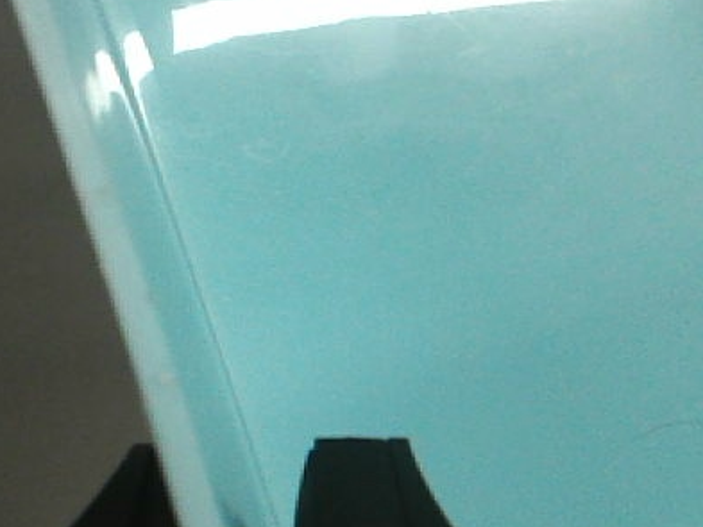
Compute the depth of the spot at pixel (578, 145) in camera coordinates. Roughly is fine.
Around 0.21 m
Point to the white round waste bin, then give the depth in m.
Not found
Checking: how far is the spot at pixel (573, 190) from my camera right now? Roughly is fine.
Around 0.21 m
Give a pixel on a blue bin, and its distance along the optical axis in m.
(474, 215), 0.21 m
